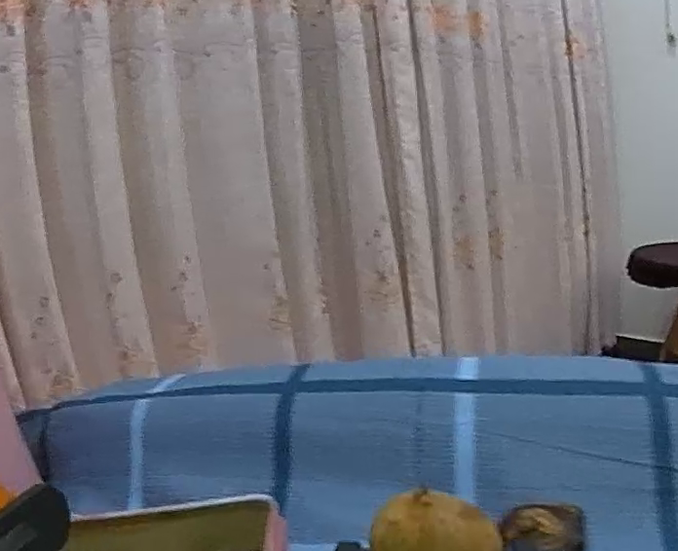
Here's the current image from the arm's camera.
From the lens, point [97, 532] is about 0.26 metres away.
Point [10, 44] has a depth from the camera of 0.86 metres.
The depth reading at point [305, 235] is 1.33 metres.
